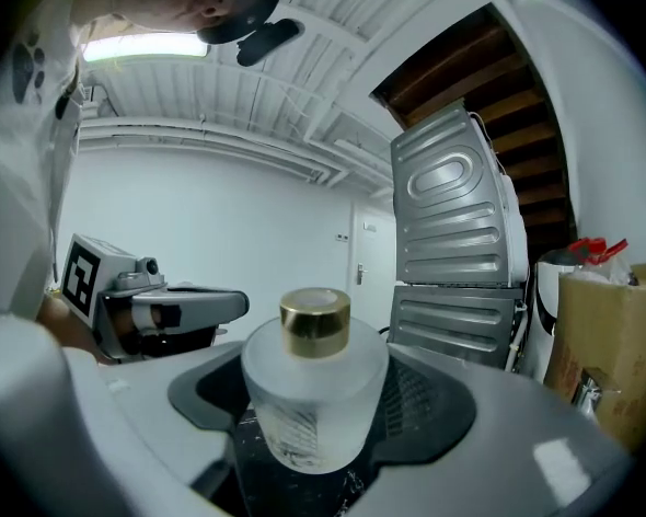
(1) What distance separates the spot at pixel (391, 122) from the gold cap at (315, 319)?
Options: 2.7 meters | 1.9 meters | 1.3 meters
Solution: 1.9 meters
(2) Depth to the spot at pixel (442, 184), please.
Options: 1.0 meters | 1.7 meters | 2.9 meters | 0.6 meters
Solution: 0.6 meters
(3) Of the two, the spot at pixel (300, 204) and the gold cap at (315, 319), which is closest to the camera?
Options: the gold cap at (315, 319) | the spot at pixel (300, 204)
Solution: the gold cap at (315, 319)
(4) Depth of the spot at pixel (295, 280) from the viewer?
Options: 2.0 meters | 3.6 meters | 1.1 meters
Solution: 2.0 meters
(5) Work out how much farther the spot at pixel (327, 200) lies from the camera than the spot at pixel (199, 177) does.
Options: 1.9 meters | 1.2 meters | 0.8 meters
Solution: 0.8 meters
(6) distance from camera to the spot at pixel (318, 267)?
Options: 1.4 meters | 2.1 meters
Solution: 2.1 meters
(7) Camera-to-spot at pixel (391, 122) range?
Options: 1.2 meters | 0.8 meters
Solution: 1.2 meters
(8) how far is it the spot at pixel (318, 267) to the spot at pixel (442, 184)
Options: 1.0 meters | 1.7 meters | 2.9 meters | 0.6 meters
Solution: 1.7 meters
